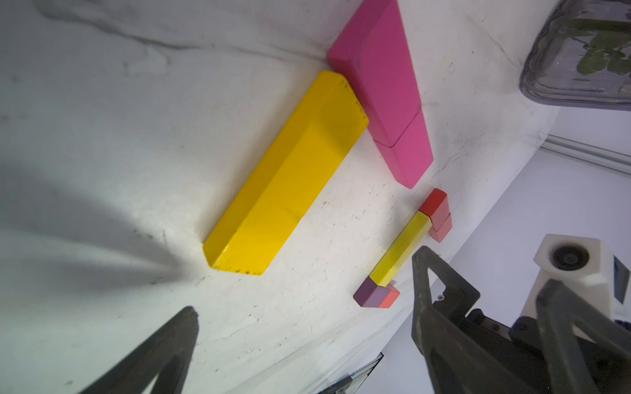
### Estimate the yellow block at (325, 126)'s real width, not how big it looks in the image.
0.030 metres.

### how far away is the pink block at (369, 54) from the camera in this shot
0.085 metres.

### How big is the yellow block at (325, 126) along its longest side?
0.088 metres.

### Which of the yellow block at (325, 126) and the purple block at (371, 294) is the camera farther from?
The purple block.

